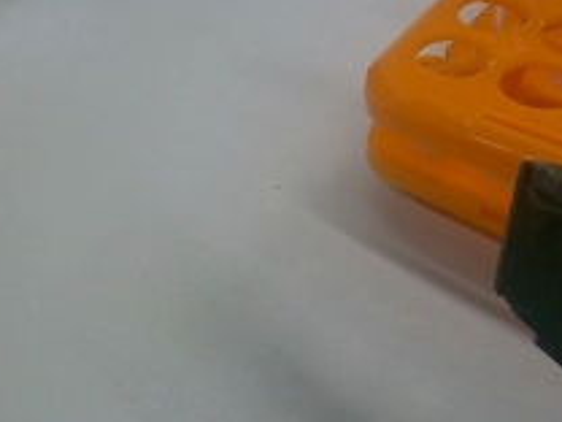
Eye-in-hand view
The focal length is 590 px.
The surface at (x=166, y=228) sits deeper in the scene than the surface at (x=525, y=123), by 4.9 centimetres.
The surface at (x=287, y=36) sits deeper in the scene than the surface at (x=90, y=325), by 8.4 centimetres.
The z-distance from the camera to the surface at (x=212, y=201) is 20.0 centimetres.
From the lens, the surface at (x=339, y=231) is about 18.9 centimetres away.
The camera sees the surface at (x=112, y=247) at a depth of 19.0 centimetres.
